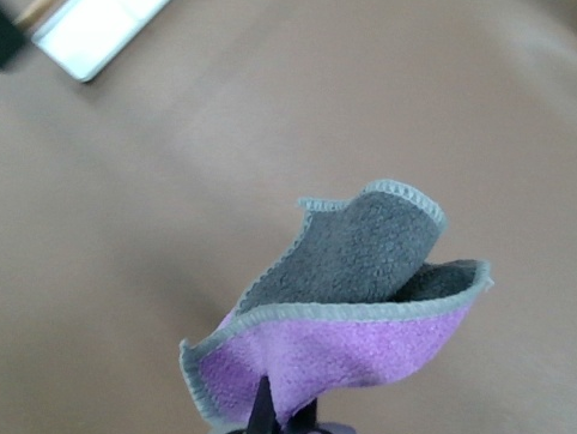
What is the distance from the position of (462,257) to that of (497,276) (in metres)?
0.04

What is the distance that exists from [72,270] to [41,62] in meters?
0.30

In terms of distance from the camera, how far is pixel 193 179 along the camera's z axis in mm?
575

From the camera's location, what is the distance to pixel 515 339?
463 mm

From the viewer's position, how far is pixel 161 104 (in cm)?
60.9

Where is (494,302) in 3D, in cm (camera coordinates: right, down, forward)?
(22.0, 9.1, 47.5)

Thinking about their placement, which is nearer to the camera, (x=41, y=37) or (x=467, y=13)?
(x=467, y=13)

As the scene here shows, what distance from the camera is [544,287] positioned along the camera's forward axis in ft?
1.54

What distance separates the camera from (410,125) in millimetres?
541

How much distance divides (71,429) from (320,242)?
0.51 meters

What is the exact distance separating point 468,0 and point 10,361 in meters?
0.70

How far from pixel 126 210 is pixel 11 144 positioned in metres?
0.20

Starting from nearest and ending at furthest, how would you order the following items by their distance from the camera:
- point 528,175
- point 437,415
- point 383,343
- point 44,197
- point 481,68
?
point 383,343, point 437,415, point 528,175, point 481,68, point 44,197

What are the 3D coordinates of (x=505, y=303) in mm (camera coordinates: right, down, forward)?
(231, 92, 473)

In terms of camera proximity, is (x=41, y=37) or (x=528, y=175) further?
(x=41, y=37)

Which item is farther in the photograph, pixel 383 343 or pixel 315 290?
pixel 315 290

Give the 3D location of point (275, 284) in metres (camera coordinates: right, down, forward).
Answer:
(-0.004, 0.022, 0.153)

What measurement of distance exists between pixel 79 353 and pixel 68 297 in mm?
67

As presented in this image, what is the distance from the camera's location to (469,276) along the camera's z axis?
0.14 meters

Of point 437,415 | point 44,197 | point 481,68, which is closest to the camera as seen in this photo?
point 437,415

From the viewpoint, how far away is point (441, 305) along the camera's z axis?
0.401 ft

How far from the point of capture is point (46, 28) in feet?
2.03

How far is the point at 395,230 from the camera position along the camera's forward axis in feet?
0.46
